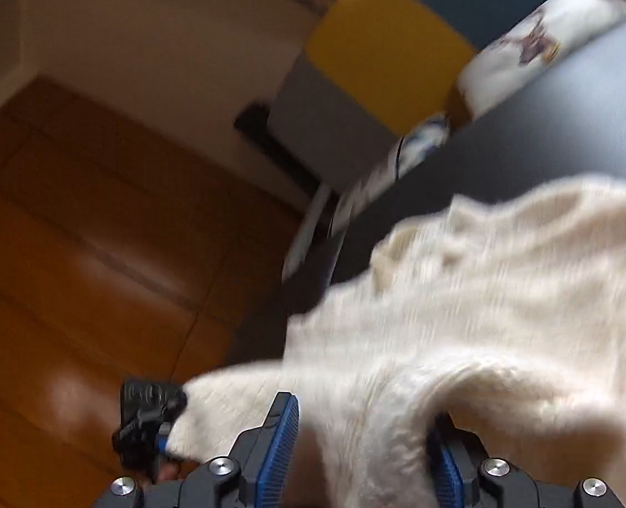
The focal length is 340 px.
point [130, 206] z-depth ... 135 centimeters
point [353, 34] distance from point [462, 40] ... 30 centimeters
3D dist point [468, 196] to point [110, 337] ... 128 centimeters
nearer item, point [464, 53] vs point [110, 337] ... Point [464, 53]
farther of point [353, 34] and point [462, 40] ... Point [353, 34]
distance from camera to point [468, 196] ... 30 centimeters
